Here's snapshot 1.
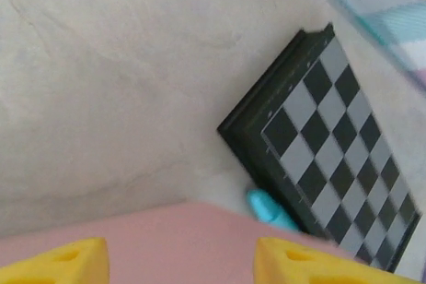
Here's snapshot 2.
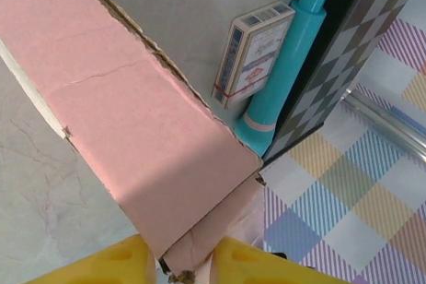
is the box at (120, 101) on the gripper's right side No.
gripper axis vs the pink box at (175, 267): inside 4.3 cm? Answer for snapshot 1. No.
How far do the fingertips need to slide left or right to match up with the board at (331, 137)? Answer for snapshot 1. Around 17.8 cm right.
